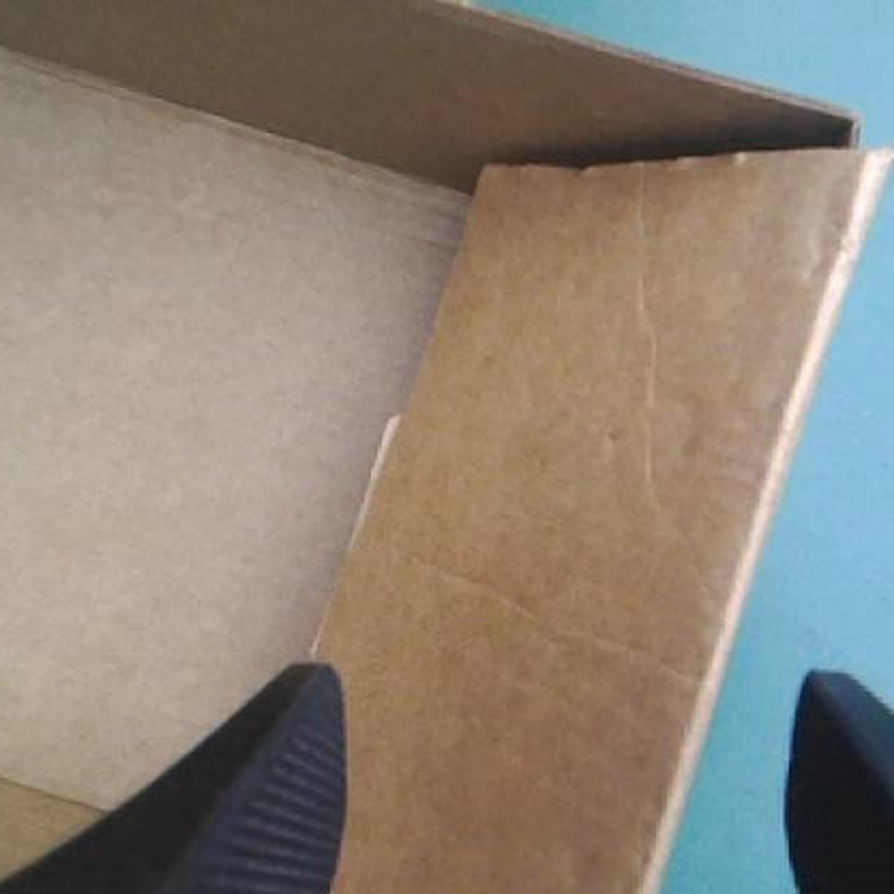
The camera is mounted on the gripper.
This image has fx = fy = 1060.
What's the straight-line gap from fingertip to the box at (x=183, y=234)?
A: 207 mm
B: 373 mm
C: 115 mm
-> A
